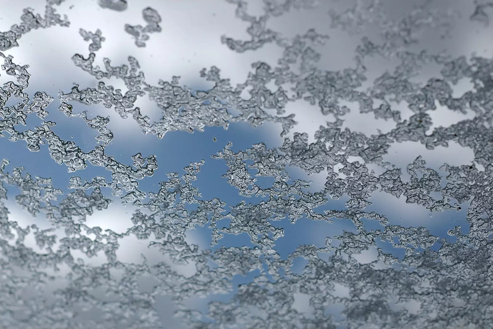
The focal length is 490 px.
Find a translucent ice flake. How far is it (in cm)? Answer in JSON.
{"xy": [146, 29], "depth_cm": 15.2}
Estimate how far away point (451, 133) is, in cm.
16.2
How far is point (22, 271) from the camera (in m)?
0.200
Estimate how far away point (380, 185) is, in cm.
18.4
